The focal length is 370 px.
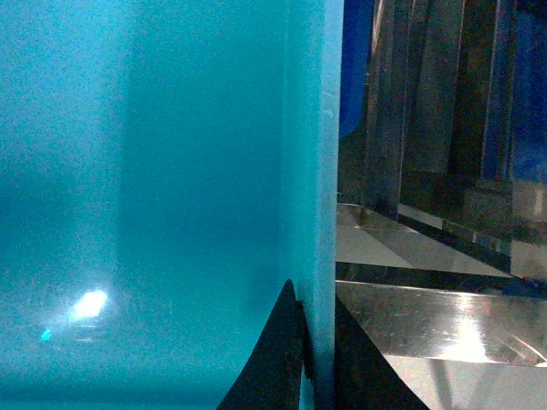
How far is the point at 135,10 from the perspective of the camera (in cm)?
17.0

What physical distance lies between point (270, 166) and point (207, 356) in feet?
0.296

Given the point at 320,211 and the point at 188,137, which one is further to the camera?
the point at 188,137

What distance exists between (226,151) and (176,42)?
0.056 metres

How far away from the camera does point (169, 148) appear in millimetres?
163

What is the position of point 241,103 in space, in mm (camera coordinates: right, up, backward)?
(-14, 46, -166)

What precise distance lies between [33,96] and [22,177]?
0.121 ft

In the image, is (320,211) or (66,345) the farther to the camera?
(66,345)

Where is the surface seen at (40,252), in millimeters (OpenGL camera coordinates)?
(-106, -21, -165)

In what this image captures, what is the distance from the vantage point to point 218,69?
0.167 meters

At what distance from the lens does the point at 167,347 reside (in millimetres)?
163

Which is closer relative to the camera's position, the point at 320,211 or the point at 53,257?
the point at 320,211

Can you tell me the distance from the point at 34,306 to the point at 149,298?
0.053 m

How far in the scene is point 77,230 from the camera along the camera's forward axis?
6.48 inches

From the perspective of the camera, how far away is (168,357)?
163 millimetres

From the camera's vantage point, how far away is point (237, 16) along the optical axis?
0.169 meters

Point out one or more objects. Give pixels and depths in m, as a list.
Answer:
- shiny rail (431,320): 0.193 m

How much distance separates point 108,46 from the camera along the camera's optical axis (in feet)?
0.552
